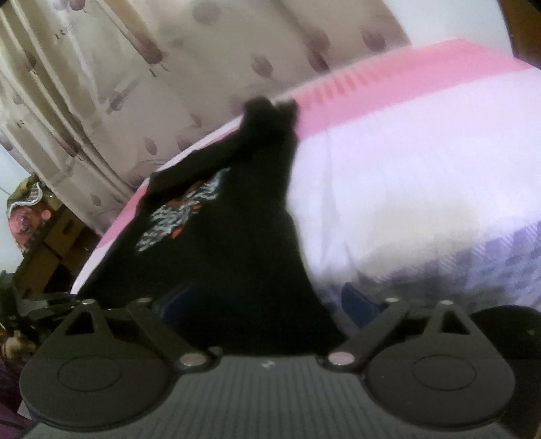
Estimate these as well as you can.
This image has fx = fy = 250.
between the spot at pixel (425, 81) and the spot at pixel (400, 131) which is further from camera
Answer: The spot at pixel (425, 81)
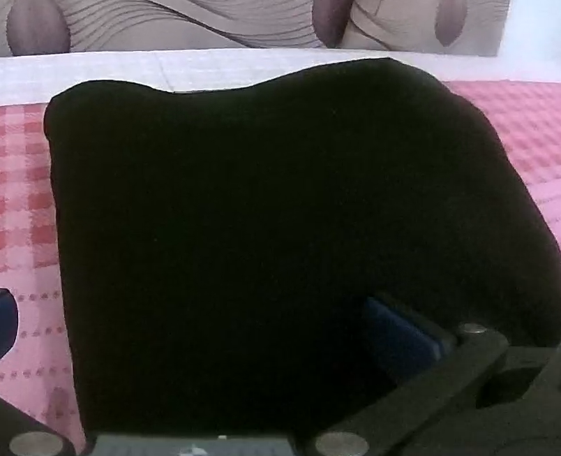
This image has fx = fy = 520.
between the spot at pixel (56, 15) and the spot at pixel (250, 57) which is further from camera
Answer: The spot at pixel (250, 57)
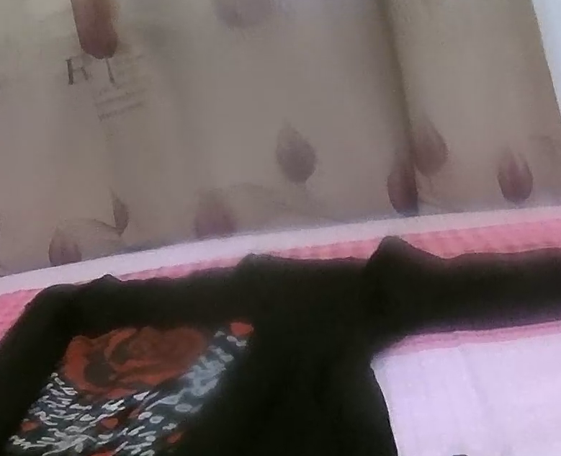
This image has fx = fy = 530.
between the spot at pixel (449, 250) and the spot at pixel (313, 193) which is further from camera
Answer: The spot at pixel (313, 193)
